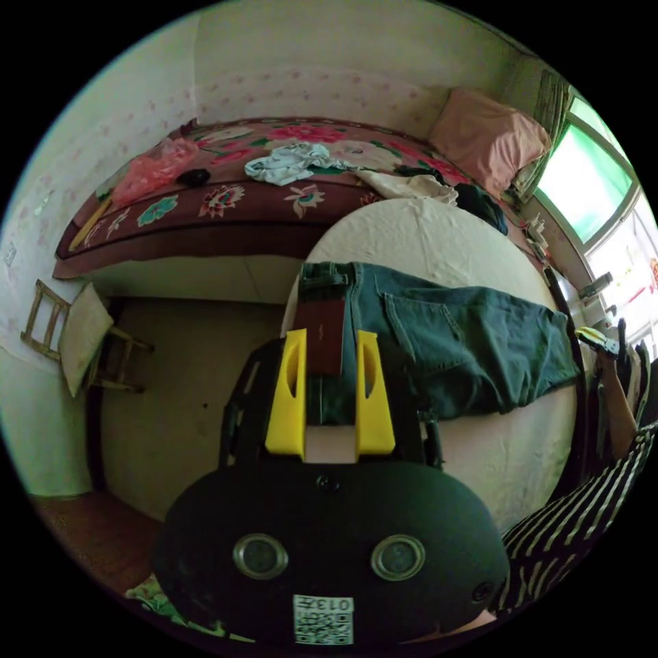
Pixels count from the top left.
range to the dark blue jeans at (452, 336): 0.339 meters
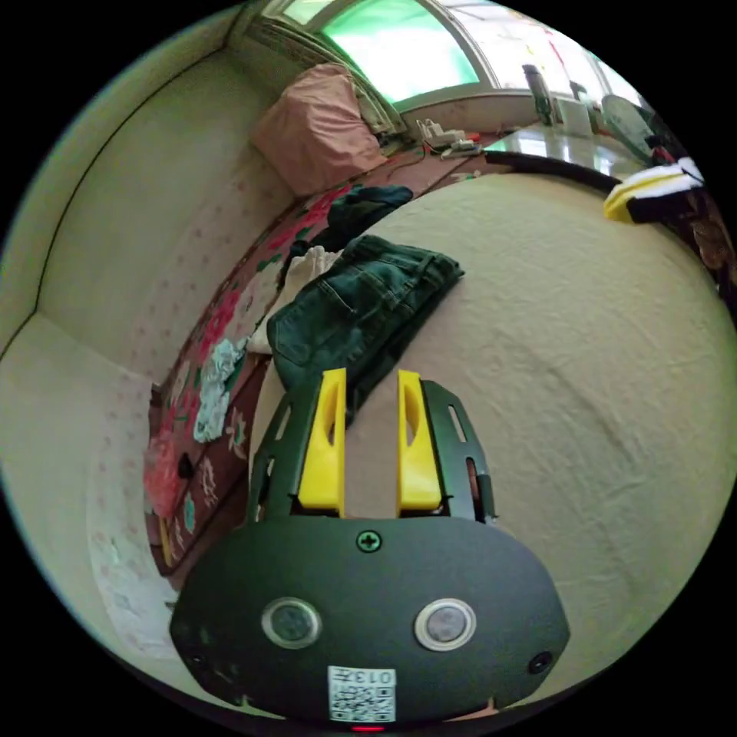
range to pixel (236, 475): 0.621 meters
